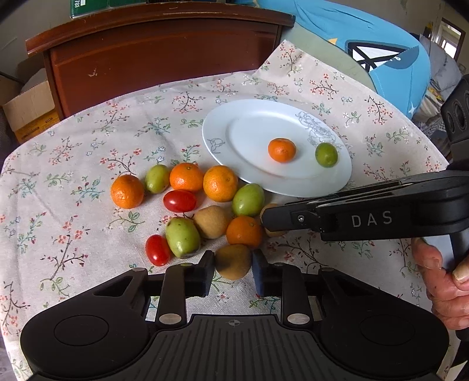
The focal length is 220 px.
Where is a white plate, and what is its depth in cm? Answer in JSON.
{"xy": [238, 130], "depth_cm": 28.1}
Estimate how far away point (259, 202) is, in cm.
19.4
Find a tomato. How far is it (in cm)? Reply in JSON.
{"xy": [157, 248], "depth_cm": 15.8}
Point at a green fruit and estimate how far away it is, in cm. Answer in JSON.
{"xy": [248, 201], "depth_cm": 19.0}
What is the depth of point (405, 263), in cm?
18.9
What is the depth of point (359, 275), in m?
0.176
